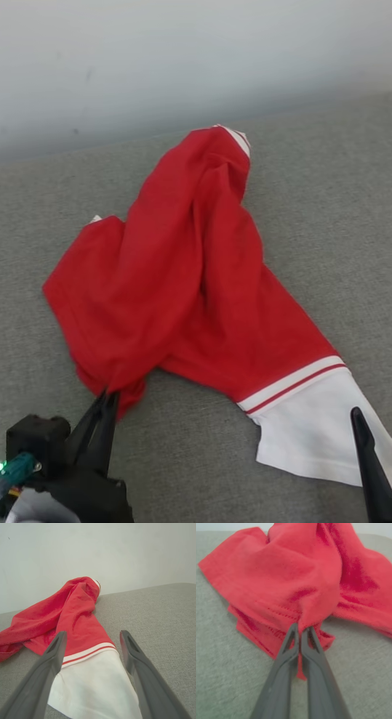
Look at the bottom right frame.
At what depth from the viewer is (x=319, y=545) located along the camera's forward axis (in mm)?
186

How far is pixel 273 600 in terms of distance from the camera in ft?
0.435

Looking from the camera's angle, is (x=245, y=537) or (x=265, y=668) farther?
(x=245, y=537)

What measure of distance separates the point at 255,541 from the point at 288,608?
10.9 cm

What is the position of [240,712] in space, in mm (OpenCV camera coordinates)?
(-33, 56, 102)

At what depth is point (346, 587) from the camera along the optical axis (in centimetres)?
19.5

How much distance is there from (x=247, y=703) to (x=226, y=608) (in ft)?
0.279

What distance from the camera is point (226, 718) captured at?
98 millimetres

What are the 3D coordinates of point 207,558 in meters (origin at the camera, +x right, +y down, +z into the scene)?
(-0.096, -0.069, 0.186)

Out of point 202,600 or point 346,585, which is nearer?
point 202,600

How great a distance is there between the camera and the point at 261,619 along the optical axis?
0.439 ft

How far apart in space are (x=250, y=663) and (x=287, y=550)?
0.325 ft

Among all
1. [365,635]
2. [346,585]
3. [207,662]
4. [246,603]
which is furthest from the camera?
[346,585]

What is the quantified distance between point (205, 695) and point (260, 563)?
0.373ft

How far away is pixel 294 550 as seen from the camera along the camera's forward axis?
0.521ft

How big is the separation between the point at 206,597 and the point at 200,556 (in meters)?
0.078

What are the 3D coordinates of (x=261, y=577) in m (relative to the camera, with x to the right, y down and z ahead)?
(-0.029, -0.040, 0.154)

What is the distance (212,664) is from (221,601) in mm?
64

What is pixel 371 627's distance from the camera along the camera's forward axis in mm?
179

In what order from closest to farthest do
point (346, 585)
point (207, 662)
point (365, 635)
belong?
point (207, 662), point (365, 635), point (346, 585)

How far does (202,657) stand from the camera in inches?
4.60

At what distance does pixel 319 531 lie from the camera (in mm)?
197

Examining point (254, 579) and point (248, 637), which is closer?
point (248, 637)
